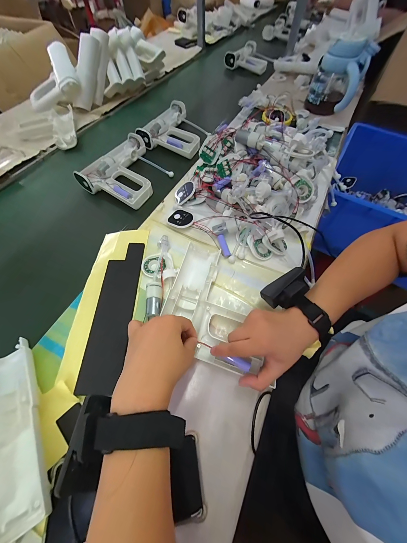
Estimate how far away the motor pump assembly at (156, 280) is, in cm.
36.9
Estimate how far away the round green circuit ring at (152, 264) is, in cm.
38.3
